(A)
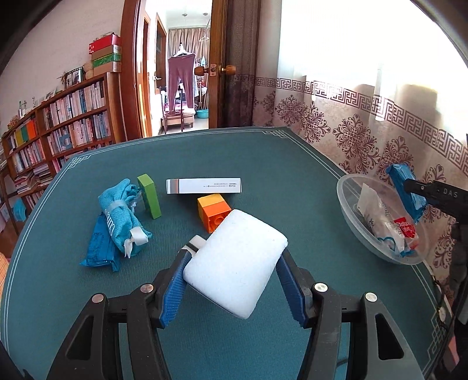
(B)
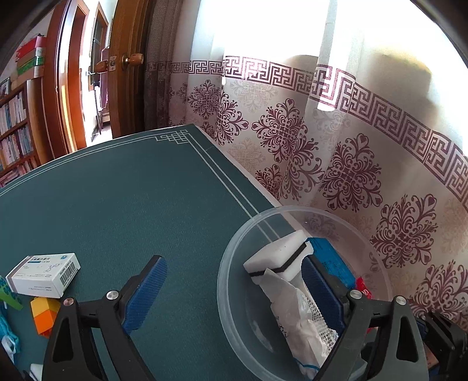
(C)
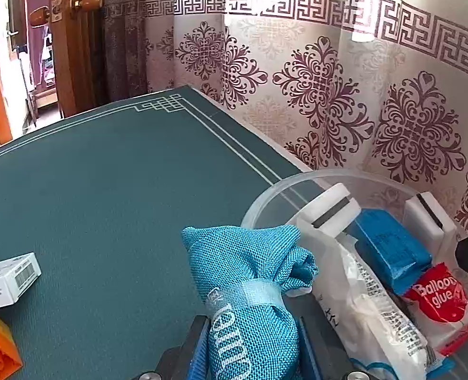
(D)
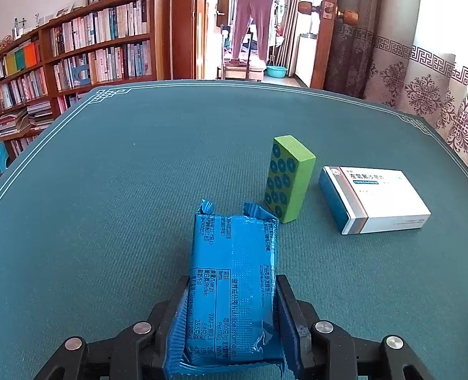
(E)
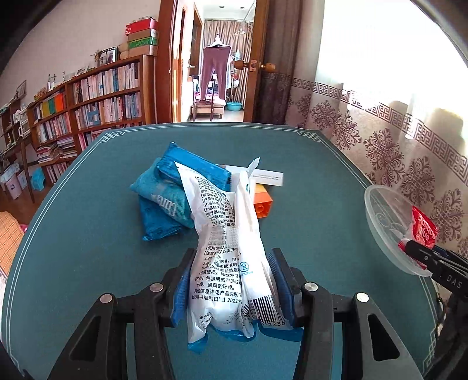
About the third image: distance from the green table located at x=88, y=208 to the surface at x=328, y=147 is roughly 0.25 meters
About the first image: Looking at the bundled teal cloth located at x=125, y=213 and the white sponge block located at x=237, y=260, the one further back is the bundled teal cloth.
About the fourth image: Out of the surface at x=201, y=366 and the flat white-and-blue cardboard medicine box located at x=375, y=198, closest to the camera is the surface at x=201, y=366.
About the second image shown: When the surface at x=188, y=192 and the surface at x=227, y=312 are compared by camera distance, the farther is the surface at x=188, y=192.
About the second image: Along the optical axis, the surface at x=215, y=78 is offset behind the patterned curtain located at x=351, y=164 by 0.24 meters.
